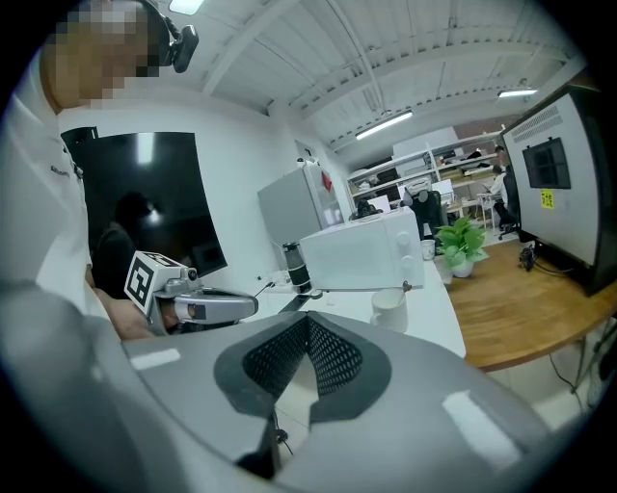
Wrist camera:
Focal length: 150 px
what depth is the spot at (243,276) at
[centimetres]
Somewhere near 106.5 cm.
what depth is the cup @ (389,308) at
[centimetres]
Somewhere near 27.9 cm.
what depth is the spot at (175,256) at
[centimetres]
Somewhere near 45.1 cm.
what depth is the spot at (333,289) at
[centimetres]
Somewhere near 61.7 cm.
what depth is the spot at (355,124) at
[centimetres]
Somewhere near 264.6 cm.
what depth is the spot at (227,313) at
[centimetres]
Somewhere near 16.4 cm.
